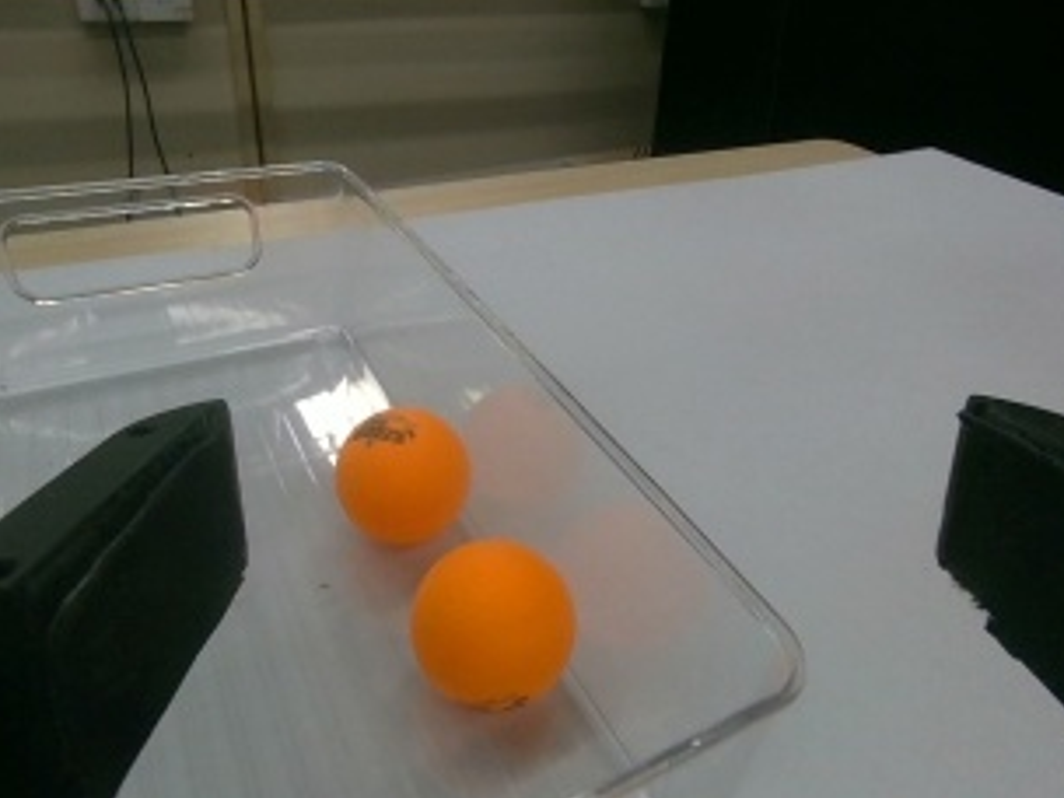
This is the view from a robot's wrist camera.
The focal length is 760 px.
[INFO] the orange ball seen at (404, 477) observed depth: 0.207m
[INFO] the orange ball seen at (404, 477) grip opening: 0.037m
